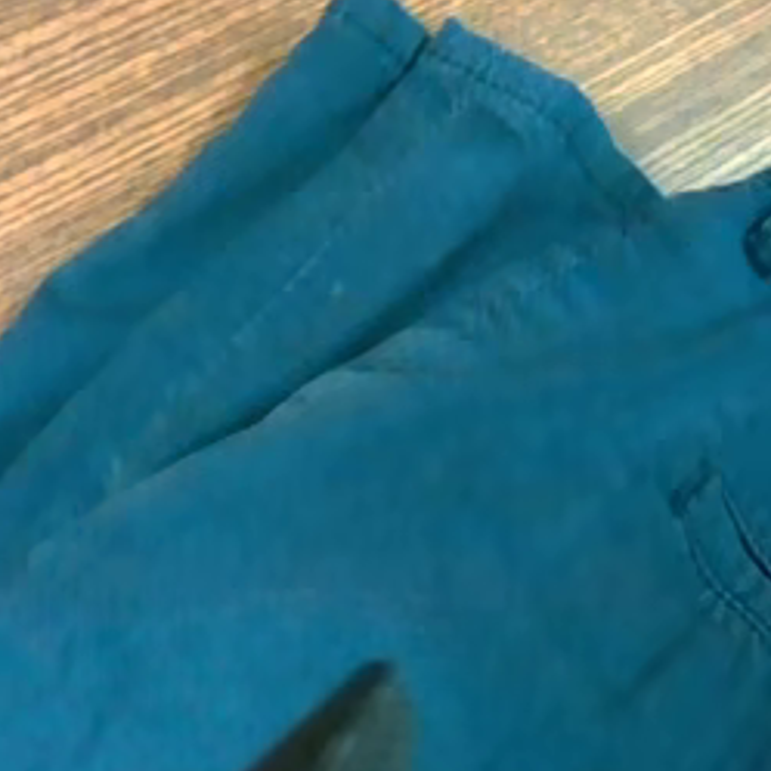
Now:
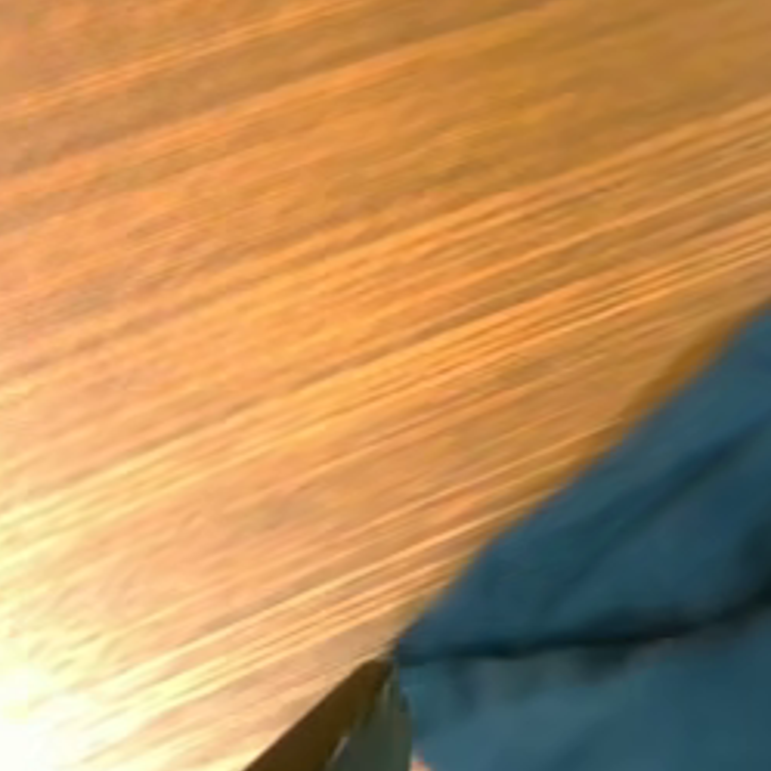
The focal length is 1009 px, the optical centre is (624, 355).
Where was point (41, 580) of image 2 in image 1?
out of view
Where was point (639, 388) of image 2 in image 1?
out of view
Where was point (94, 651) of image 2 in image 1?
out of view
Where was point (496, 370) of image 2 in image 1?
out of view
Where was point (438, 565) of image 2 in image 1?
out of view
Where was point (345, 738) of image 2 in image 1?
on the gripper
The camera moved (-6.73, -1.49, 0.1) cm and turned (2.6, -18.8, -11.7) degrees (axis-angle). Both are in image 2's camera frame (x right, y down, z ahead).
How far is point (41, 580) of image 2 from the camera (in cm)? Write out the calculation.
Match in image 1: out of view, so can't triangulate
Estimated depth ≈ 20.6 cm
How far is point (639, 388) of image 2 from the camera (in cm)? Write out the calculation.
Match in image 1: out of view, so can't triangulate
Estimated depth ≈ 22.5 cm
